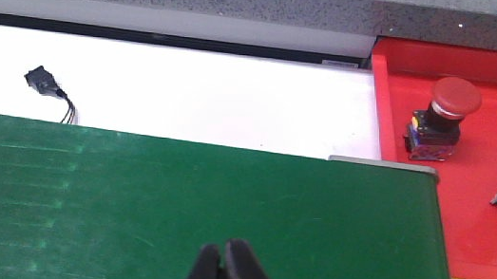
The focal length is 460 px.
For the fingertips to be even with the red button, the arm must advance 0.252 m.
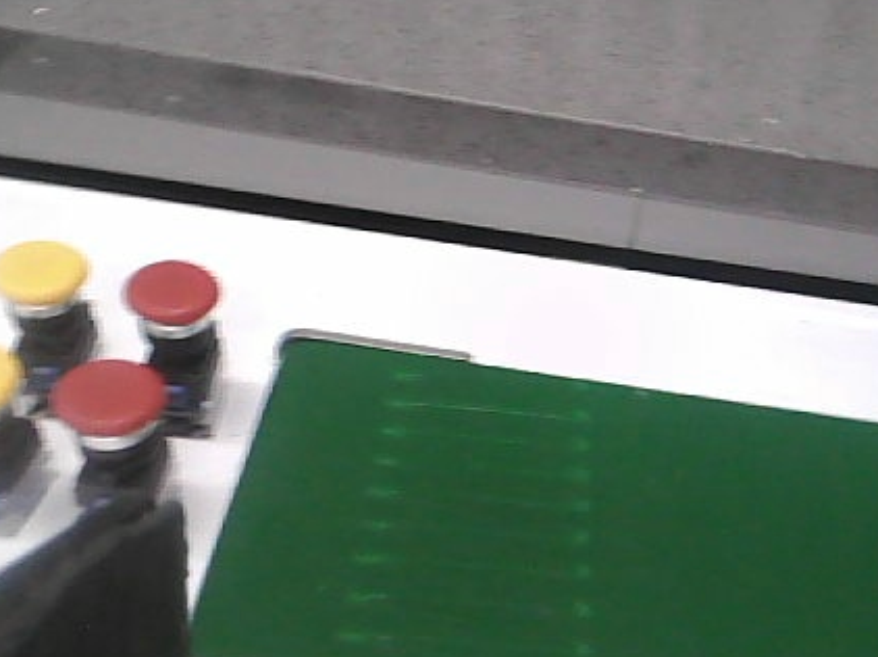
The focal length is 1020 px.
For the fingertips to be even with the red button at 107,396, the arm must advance 0.252 m.
